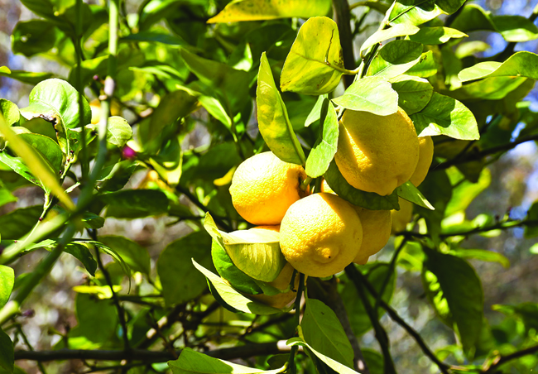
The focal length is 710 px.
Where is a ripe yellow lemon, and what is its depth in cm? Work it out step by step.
Pixel: (377, 151)
Edges: (340, 124), (411, 175)
Size in pixels = √((411 - 340)² + (175 - 124)²) = 87 px
Actual size ≈ 6.4 cm
Distance = focal length · actual size / size in pixels = 710 · 6.4 / 87 = 52.2 cm
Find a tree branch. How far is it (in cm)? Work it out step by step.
Pixel: (151, 355)
Edges: (15, 357), (288, 350)
Size in pixels = √((288 - 15)² + (357 - 350)²) = 273 px
Actual size ≈ 28.3 cm
Distance = focal length · actual size / size in pixels = 710 · 28.3 / 273 = 73.6 cm
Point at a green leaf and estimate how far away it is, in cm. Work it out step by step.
Pixel: (276, 118)
Edges: (261, 54), (290, 162)
Size in pixels = √((290 - 261)² + (162 - 54)²) = 112 px
Actual size ≈ 8.5 cm
Distance = focal length · actual size / size in pixels = 710 · 8.5 / 112 = 53.9 cm
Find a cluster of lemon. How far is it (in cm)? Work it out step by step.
Pixel: (323, 210)
Edges: (255, 228), (429, 137)
Size in pixels = √((429 - 255)² + (228 - 137)²) = 196 px
Actual size ≈ 14.7 cm
Distance = focal length · actual size / size in pixels = 710 · 14.7 / 196 = 53.2 cm
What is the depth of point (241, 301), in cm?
56.1
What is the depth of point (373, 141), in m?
0.51
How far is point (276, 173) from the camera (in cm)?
56.7
